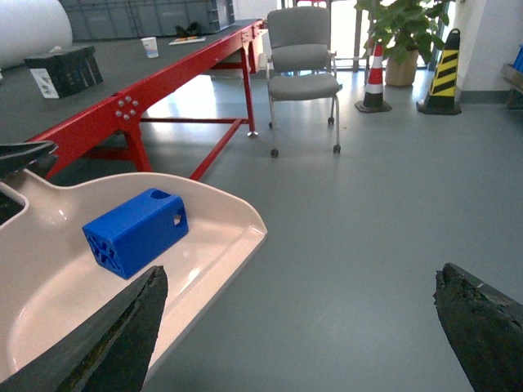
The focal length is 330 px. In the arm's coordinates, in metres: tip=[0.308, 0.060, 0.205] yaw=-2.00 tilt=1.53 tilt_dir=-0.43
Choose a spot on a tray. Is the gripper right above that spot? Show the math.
Tray: pixel (221, 204)
Spot straight below the gripper: below the picture
Gap right in the picture: about -0.067 m
Gap up in the picture: about 0.209 m
Picture right, in the arm's axes = (cos(yaw), sin(yaw)) = (cos(-2.00), sin(-2.00)) = (-0.416, -0.909)
Picture up, in the arm's axes = (-sin(yaw), cos(yaw)) = (0.909, -0.416)
Move = gap right * picture right + gap up * picture up = -0.067 * (-0.416, -0.909) + 0.209 * (0.909, -0.416) = (0.218, -0.026) m
Goal = tip + move = (0.308, 0.060) + (0.218, -0.026) = (0.526, 0.034) m
Length of the move = sqrt(0.218^2 + (-0.026)^2) = 0.220 m
Lined up (within 0.02 m)? 0.220 >= 0.02, so no
